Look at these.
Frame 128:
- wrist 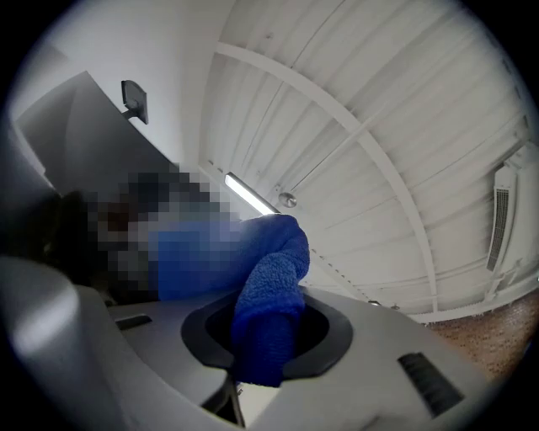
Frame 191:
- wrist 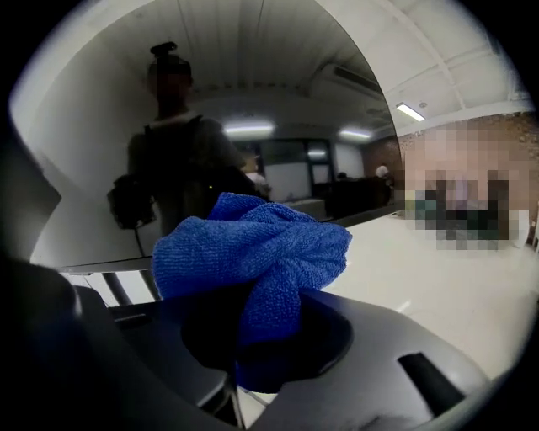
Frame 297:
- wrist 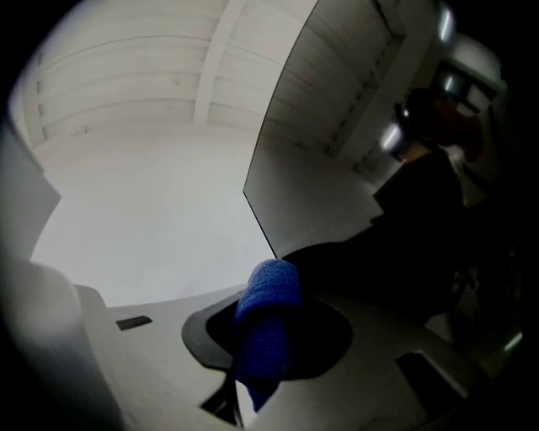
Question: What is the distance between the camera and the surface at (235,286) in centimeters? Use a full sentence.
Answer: Judging by eye, the surface at (235,286) is 17 cm from the camera.

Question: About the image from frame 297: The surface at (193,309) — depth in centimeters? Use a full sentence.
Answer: Judging by eye, the surface at (193,309) is 13 cm from the camera.

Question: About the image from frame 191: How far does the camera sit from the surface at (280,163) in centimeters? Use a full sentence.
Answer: The photo places the surface at (280,163) at a depth of 344 cm.

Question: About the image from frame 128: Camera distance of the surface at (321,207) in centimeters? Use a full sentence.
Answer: Judging by eye, the surface at (321,207) is 159 cm from the camera.

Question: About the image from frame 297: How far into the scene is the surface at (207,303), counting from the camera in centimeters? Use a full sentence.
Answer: From where the picture was taken, the surface at (207,303) is about 14 cm away.

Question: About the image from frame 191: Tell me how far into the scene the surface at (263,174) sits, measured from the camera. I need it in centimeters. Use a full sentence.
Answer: Judging by eye, the surface at (263,174) is 343 cm from the camera.

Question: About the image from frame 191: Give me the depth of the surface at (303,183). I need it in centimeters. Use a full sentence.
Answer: Along the camera's viewing axis, the surface at (303,183) is 370 cm out.

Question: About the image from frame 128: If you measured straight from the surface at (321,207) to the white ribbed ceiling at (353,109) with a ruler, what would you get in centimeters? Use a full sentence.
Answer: The direct distance between the surface at (321,207) and the white ribbed ceiling at (353,109) works out to 114 cm.

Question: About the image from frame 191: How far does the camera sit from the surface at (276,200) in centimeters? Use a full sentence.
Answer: The surface at (276,200) lies at roughly 367 cm from the camera.

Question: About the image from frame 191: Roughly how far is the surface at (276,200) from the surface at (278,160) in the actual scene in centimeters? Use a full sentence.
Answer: The distance from the surface at (276,200) to the surface at (278,160) is 116 cm.

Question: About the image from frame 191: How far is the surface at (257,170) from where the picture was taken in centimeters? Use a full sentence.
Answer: The distance between the lens and the surface at (257,170) is 338 cm.

